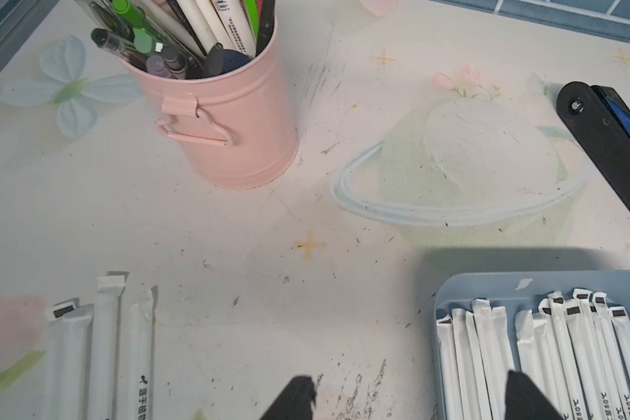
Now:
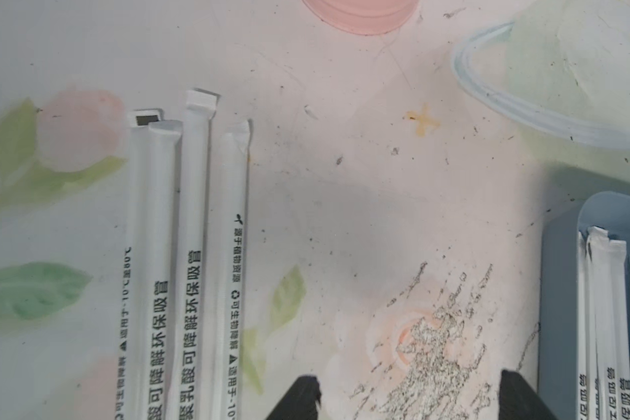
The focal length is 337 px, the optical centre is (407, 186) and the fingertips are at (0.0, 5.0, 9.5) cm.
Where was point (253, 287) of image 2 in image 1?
out of view
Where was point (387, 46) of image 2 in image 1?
[273, 191]
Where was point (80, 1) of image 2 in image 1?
[10, 225]
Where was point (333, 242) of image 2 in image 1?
[233, 377]
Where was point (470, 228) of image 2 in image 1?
[361, 331]
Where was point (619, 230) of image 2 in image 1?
[499, 296]
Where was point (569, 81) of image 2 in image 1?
[438, 176]
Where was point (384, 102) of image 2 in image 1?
[273, 239]
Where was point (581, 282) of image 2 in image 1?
[446, 360]
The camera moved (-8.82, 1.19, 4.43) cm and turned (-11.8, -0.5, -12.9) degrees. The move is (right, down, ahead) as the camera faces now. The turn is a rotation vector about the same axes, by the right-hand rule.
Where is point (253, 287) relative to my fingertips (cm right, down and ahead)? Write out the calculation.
Match in image 1: out of view, so can't triangulate
Depth ≈ 18.2 cm
Right of the camera ≈ -8.3 cm
Down from the camera ≈ 5.1 cm
Offset = (right, down, depth) - fingertips = (-8.3, 5.1, 18.2) - (0.0, 5.0, 9.5) = (-8.3, 0.1, 8.7) cm
Is that point where the fingertips would close? no
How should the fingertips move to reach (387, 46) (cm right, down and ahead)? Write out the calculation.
Match in image 1: (273, 191)
Lens distortion: small
Corrected for the turn = (273, 191) rotated by (11.8, 0.5, 12.9) degrees = (283, 91)
Parallax in x = 283 - 387 = -104 px
Pixels from centre = 283 - 407 = -124 px
Depth = (focal length · move right - pixels from centre · move ahead) / parallax = (337 · (-8.82) - (-124) · 4.43) / (-104) = (-2972.34 - (-549.32)) / (-104) = -2423.02 / (-104) = 23.3 cm
Right of the camera ≈ -1.4 cm
Down from the camera ≈ -9.1 cm
Offset = (right, down, depth) - fingertips = (-1.4, -9.1, 23.3) - (0.0, 5.0, 9.5) = (-1.4, -14.1, 13.8) cm
Is that point where the fingertips would close? no
